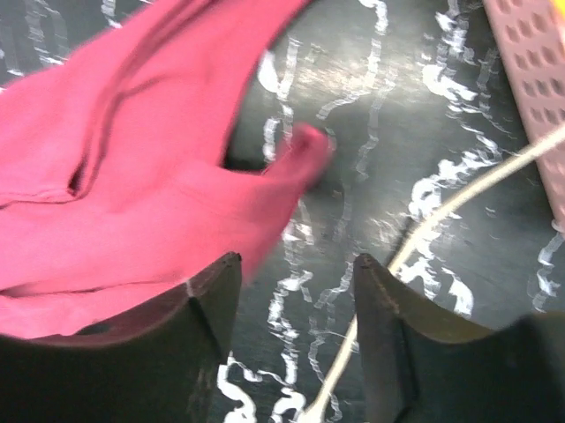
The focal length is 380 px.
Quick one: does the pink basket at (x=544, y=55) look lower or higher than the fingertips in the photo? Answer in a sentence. The pink basket at (x=544, y=55) is higher in the photo.
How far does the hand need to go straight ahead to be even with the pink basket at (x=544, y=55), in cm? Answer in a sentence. Counting only the direction the gripper points, the pink basket at (x=544, y=55) is ahead of the jaw tips by 7.9 cm.
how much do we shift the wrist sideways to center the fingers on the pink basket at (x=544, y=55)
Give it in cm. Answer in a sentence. The off-center distance of the pink basket at (x=544, y=55) from the gripper centerline is 11.0 cm right.
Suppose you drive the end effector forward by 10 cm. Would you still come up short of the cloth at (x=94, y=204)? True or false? False.
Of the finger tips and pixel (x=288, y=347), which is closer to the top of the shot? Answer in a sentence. The finger tips are closer to the top edge than pixel (x=288, y=347).
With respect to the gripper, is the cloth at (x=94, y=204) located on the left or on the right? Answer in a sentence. The side of the gripper that the cloth at (x=94, y=204) is on is the left.
